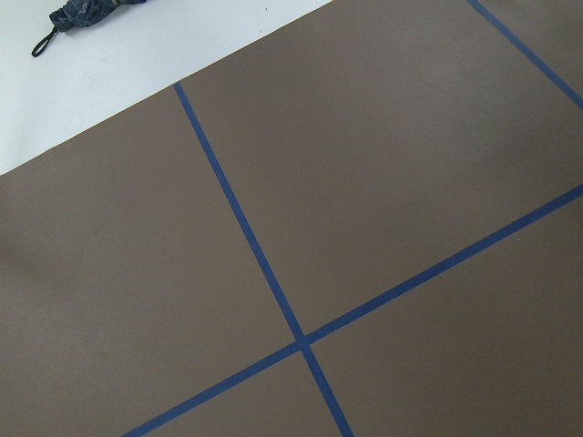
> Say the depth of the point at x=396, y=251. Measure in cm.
44 centimeters
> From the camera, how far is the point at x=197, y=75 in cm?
58 centimeters
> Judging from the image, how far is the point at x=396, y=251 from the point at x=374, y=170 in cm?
10 centimeters
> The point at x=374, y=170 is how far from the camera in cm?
48 centimeters
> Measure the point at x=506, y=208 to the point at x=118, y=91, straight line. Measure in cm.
52 centimeters
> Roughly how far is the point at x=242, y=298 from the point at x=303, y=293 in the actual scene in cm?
7 centimeters
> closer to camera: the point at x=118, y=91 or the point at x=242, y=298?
The point at x=242, y=298
